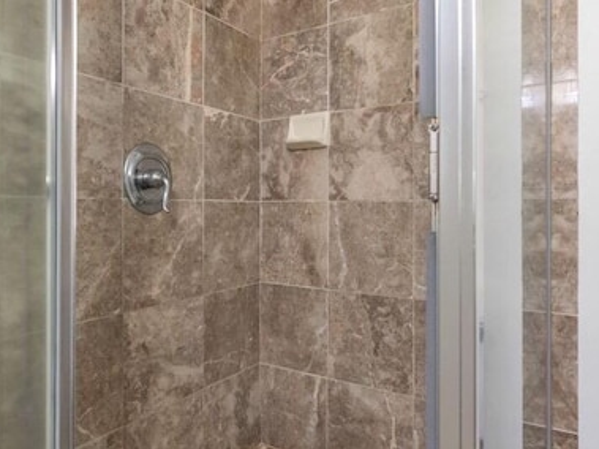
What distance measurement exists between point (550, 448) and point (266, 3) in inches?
66.3

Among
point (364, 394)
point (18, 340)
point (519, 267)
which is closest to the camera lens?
point (18, 340)

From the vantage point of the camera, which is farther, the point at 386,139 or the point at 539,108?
the point at 386,139

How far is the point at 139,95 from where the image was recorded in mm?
1268

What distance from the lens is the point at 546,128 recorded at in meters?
1.26

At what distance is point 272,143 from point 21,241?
44.9 inches

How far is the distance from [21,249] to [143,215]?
1.88 feet

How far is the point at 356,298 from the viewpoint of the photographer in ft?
5.31

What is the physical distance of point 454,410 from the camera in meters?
0.58

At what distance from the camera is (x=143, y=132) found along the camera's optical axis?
128 centimetres

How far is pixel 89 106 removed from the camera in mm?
1113

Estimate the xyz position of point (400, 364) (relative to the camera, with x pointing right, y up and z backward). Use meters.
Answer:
(0.31, -0.45, -1.56)

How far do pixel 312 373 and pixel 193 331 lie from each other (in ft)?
1.60

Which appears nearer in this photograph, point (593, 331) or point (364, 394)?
point (593, 331)

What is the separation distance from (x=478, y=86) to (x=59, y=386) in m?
0.75

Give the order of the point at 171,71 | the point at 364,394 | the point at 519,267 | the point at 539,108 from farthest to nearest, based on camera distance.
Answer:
the point at 364,394 > the point at 171,71 > the point at 539,108 > the point at 519,267

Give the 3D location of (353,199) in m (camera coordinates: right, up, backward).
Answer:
(0.17, 0.09, -1.61)

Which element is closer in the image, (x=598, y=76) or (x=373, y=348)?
(x=598, y=76)

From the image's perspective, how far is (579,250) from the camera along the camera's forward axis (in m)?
1.36

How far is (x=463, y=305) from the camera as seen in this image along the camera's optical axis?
58 centimetres

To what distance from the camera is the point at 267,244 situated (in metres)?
1.77

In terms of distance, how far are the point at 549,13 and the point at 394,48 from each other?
16.7 inches

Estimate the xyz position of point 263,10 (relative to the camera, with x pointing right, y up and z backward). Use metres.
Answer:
(-0.15, 0.83, -1.75)
